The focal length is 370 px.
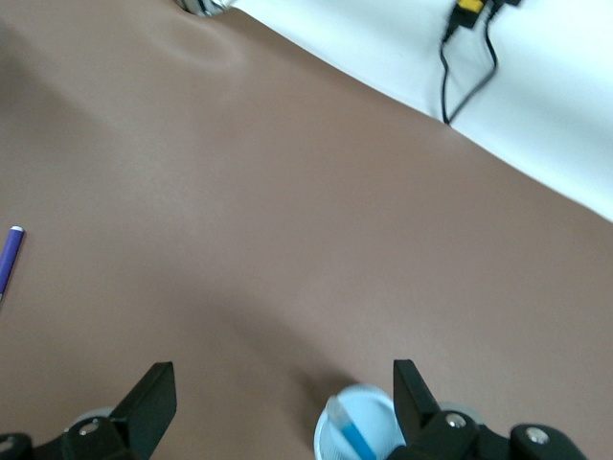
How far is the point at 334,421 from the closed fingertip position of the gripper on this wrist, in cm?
21.5

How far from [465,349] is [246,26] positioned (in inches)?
23.08

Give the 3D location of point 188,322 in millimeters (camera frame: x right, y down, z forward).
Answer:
(-155, 117, 476)

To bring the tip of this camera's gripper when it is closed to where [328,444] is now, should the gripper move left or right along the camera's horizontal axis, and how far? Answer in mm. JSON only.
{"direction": "right", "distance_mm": 30}

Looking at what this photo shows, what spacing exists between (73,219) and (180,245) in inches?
6.90

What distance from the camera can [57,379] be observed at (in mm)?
472

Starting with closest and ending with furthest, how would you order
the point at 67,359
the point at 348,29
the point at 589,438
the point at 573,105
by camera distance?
the point at 589,438 → the point at 67,359 → the point at 573,105 → the point at 348,29

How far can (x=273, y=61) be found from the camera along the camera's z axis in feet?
1.922

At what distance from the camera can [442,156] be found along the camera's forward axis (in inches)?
19.93

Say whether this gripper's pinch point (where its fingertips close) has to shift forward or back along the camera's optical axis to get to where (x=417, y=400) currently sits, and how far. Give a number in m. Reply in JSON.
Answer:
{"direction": "back", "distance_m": 0.048}

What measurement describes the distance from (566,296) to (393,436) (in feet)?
0.860

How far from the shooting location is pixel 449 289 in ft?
1.486

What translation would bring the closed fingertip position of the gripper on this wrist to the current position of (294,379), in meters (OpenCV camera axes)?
(-0.006, 0.118, 0.278)

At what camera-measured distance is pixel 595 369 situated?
41.0cm

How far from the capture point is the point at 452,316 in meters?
0.443

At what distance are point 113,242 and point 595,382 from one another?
2.040 ft

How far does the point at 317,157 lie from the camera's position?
52.7 centimetres

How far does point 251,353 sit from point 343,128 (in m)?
0.332

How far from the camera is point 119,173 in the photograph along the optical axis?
21.82 inches

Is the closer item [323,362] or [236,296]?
[323,362]

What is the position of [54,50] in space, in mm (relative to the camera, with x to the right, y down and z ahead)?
(-443, -316, 640)

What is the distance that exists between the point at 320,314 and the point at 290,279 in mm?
59

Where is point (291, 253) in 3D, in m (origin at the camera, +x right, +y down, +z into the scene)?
(-0.022, 0.029, 0.489)

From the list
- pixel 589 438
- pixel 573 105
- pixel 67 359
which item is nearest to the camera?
pixel 589 438

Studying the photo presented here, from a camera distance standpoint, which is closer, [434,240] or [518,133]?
[434,240]

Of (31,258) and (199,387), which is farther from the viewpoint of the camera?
(31,258)

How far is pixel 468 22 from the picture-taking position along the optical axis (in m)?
0.566
